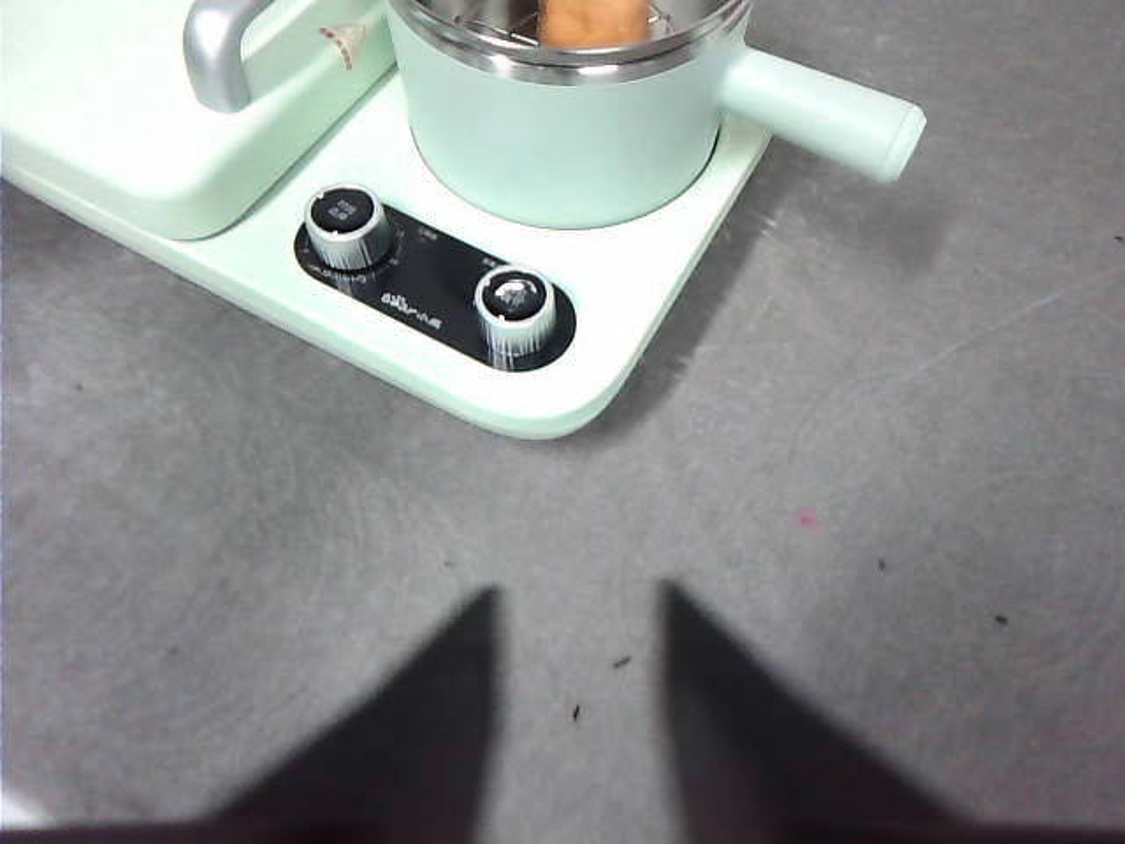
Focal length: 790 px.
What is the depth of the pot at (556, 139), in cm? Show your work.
Real size ≈ 21.7 cm
Edges: (408, 114), (921, 114)
Size in the image = 921 − 408 = 513 px
Distance = focal length × real size ÷ size in the image = 790 × 21.7 ÷ 513 = 33.4 cm
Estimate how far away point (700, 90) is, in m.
0.322
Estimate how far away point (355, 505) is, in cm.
35.7
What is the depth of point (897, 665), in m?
0.332
